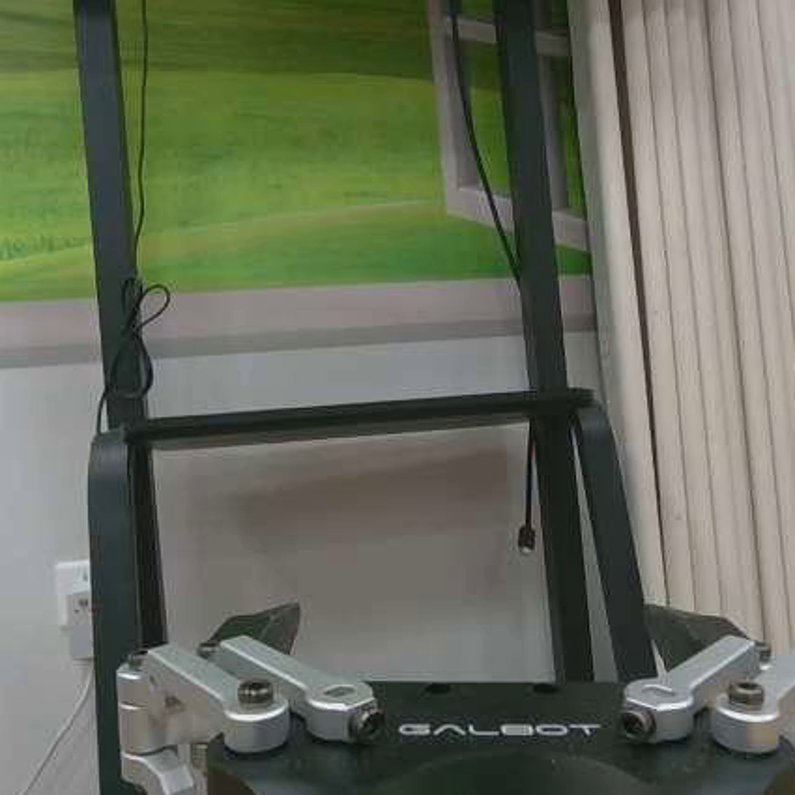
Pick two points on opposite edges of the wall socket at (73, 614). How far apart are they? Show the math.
Physical size ≈ 12.3 cm
Edge pixels: (72, 561), (75, 659)
Size in the image = √((75 - 72)² + (659 - 561)²) = 98 px
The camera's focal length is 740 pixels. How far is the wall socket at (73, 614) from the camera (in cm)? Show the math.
Distance = focal length · physical size / size in the image = 740 · 12.3 / 98 = 92.9 cm
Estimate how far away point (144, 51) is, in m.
0.96
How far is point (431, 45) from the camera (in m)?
1.04
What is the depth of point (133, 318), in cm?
83.0
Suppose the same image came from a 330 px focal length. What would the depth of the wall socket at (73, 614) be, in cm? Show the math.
Distance = focal length · physical size / size in the image = 330 · 12.3 / 98 = 41.4 cm
